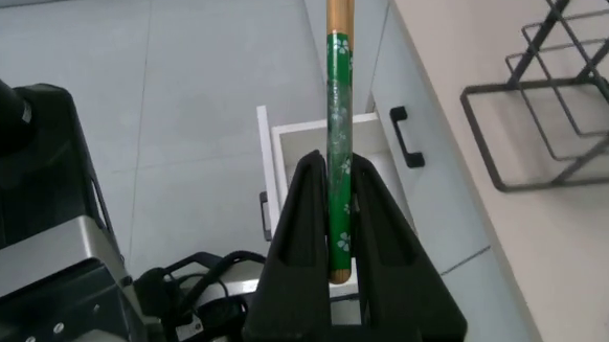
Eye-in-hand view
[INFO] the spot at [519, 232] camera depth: 11 inches
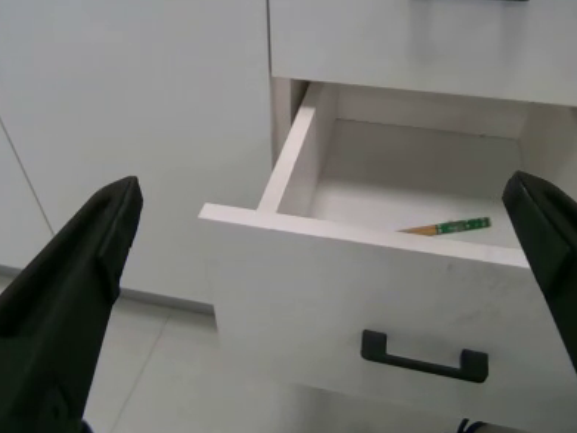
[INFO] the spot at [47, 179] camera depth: 28 inches
